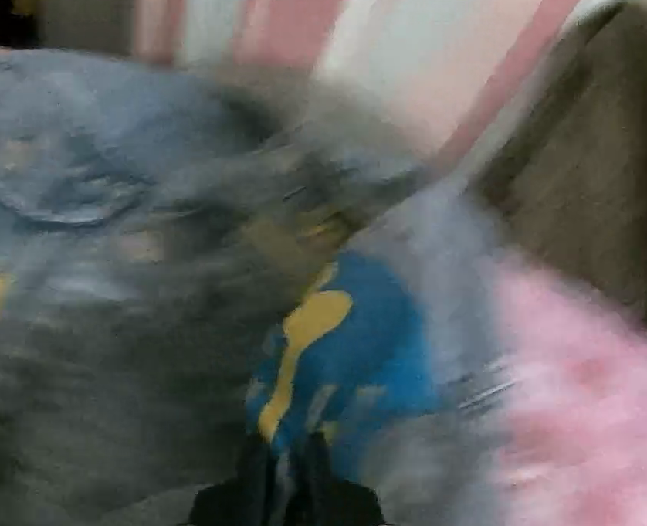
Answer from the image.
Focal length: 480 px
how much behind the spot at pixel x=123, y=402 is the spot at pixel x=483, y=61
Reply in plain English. The spot at pixel x=483, y=61 sits deeper in the scene than the spot at pixel x=123, y=402, by 47.5 cm.
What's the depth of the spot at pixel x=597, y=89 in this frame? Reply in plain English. The spot at pixel x=597, y=89 appears at a camera distance of 48.8 cm.
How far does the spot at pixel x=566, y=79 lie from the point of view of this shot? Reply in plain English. Looking through the camera, the spot at pixel x=566, y=79 is about 59.4 cm away.
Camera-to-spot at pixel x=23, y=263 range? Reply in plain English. From the viewpoint of this photo, the spot at pixel x=23, y=263 is 18.1 cm away.
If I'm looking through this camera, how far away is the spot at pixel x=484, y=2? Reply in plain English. The range from the camera to the spot at pixel x=484, y=2 is 57.3 cm.
